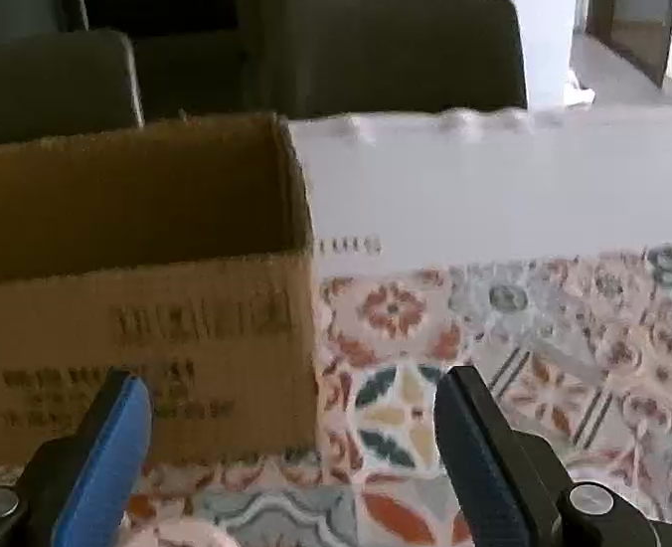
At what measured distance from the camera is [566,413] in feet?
1.23

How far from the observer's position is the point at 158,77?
1.77 meters

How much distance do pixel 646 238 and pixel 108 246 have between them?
0.46m

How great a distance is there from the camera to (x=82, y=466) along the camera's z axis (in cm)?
8.5

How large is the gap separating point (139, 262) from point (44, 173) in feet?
0.30

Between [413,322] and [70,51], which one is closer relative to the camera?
[413,322]

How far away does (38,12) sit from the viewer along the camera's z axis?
1433 millimetres

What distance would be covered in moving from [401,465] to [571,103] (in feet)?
5.75

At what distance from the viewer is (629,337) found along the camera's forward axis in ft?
1.39

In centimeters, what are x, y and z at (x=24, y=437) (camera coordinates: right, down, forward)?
(-17.8, 9.8, 31.4)

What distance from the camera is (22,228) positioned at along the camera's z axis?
1.261 ft

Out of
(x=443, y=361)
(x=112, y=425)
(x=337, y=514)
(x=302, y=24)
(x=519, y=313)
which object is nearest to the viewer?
(x=112, y=425)

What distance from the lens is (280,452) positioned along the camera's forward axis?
0.35 meters

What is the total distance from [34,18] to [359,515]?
1.63 m

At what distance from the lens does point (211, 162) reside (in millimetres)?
379

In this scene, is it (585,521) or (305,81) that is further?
(305,81)

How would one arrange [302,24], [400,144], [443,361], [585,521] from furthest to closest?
[302,24]
[400,144]
[443,361]
[585,521]

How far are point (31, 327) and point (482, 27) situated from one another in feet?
2.57

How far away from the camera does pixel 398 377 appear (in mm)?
405

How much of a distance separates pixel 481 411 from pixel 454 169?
54.5cm

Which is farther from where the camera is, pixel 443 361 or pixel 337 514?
pixel 443 361

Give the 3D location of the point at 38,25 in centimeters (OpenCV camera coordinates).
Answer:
(-82.2, -68.1, 145.7)

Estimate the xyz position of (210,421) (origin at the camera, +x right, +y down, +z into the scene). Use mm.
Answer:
(-67, 81, 321)
